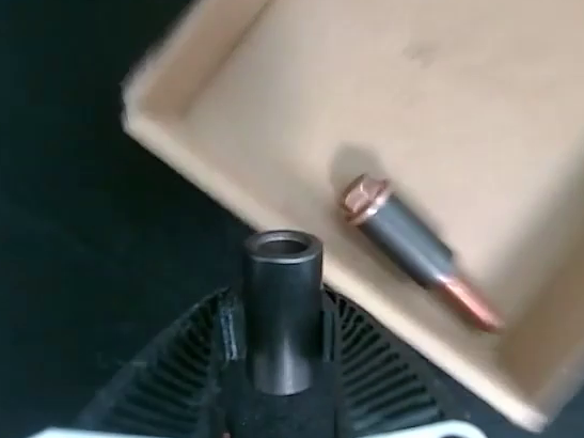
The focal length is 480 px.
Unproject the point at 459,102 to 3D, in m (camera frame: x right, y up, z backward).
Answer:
(0.064, 0.045, -0.185)

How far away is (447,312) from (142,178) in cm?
13.6

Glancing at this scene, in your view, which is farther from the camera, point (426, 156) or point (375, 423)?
point (426, 156)

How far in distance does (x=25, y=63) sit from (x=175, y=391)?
6.20 inches

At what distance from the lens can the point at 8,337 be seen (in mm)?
202

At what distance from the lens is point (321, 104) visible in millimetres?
187

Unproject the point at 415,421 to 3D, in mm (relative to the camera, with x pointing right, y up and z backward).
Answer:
(22, -36, -87)

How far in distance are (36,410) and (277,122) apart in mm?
156

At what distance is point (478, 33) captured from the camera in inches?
7.19

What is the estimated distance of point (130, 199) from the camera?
0.196 metres

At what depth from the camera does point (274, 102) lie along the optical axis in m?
0.189

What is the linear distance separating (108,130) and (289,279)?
11.8 centimetres

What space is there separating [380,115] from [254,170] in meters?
0.054

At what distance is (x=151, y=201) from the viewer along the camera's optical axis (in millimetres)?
196

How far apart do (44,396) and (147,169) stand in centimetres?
10.5

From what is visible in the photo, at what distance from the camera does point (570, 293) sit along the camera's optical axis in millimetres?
185

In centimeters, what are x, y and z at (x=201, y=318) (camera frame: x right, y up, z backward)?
(-2.1, -2.4, -11.5)

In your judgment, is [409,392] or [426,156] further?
[426,156]

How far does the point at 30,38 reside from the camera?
0.619 ft

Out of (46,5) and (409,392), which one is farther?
(46,5)

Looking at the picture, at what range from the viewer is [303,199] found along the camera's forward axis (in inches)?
7.66
